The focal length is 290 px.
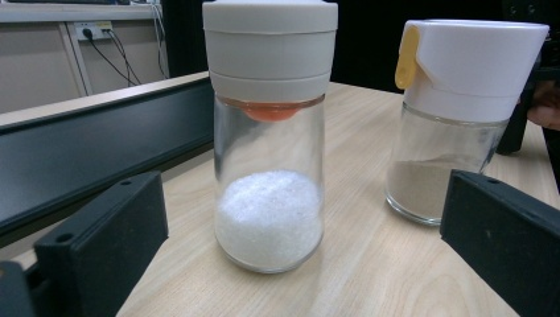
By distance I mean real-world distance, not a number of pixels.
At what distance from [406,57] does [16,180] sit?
11.63 inches

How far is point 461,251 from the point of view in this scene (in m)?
0.084

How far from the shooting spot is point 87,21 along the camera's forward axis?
1326mm

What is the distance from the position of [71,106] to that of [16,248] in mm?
300

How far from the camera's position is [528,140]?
1.021ft

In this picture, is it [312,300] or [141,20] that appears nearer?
[312,300]

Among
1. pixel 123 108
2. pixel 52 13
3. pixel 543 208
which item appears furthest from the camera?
pixel 52 13

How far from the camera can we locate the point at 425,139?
16.2 cm

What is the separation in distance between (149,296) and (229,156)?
83 millimetres

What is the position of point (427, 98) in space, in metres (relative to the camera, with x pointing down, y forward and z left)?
(-0.032, 0.152, -0.079)

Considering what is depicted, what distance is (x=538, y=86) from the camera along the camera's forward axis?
253 millimetres

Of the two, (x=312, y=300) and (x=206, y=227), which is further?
(x=206, y=227)

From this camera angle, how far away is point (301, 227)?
0.459 feet

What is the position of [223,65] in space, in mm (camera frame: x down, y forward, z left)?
(-35, 107, 21)

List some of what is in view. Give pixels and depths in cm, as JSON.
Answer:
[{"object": "salt shaker", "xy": [270, 198], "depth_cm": 12.9}]

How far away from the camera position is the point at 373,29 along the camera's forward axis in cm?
93.6

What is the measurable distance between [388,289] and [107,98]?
0.461 metres

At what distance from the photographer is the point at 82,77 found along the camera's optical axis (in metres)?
1.387
